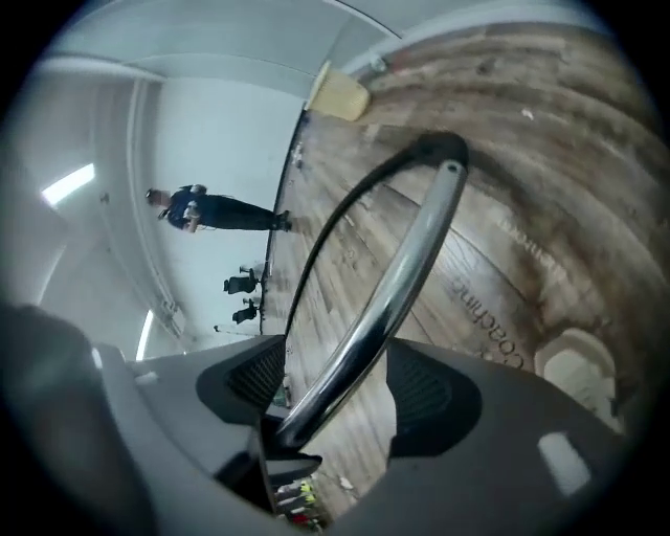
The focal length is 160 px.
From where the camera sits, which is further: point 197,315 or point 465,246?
point 197,315

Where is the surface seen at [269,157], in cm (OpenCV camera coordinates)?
(-114.7, -184.1, 234.4)

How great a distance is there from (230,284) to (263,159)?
124.37 inches

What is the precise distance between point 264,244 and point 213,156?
2.136 meters

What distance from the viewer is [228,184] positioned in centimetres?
243.2

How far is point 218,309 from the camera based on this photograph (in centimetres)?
445.4

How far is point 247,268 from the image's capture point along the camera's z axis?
3883 mm

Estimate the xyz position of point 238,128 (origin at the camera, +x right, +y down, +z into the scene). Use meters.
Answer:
(-1.544, -2.145, 1.818)

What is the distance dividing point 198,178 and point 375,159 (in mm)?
3311

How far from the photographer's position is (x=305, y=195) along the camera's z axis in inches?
50.80

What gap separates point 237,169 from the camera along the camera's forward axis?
90.42 inches

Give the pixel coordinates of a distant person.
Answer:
(205,209)

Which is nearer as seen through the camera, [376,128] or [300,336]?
[376,128]

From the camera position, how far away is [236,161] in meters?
2.202

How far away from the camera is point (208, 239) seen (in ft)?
9.769

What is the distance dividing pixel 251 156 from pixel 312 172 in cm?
197.0

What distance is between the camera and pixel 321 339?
790mm

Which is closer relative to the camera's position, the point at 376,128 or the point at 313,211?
the point at 376,128
